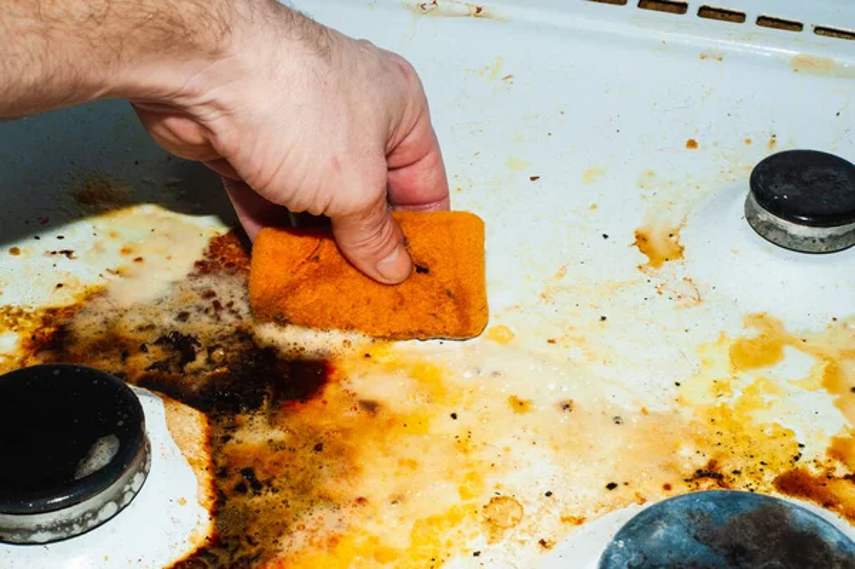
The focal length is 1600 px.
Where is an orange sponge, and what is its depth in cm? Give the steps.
Location: (369, 303)
Edges: (250, 283), (483, 280)
Size in pixels = √((483 − 250)² + (283 − 280)²) = 233 px
True size ≈ 9.2 cm
Distance = focal length × true size ÷ size in pixels = 1600 × 9.2 ÷ 233 = 63.2 cm
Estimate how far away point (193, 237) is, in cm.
67.2
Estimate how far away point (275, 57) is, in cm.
55.9
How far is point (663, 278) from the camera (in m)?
0.655
